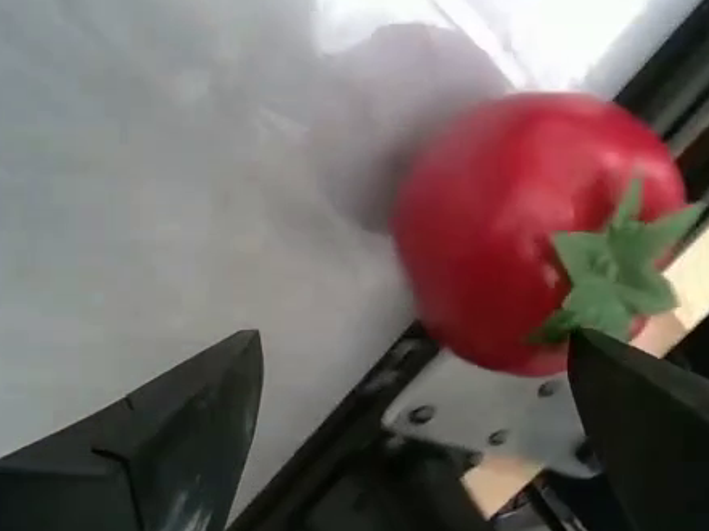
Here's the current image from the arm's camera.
Q1. Where does the green stalk seen at (616,267) sit relative to the end effector, in its frame, along all three axes? Reply in plain English.
A1. For the jaws to reach the green stalk seen at (616,267), they need to travel 0.045 m right, 0.014 m up and 0.013 m forward.

